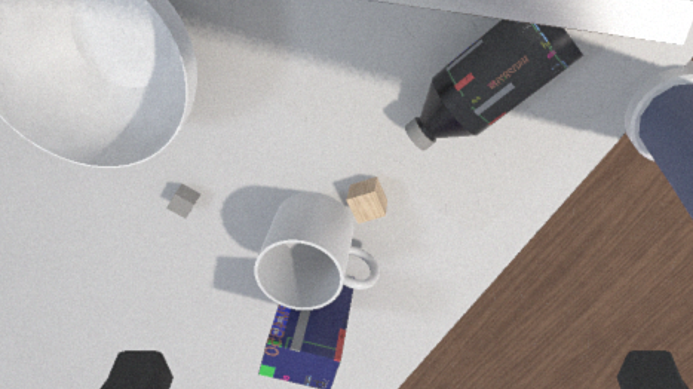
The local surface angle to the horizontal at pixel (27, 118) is 83 degrees.
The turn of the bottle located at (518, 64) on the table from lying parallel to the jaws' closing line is 42 degrees.
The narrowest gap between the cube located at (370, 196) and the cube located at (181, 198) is 6.5 inches.
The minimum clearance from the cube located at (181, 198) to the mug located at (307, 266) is 3.2 inches.
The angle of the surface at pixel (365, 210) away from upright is 90 degrees.
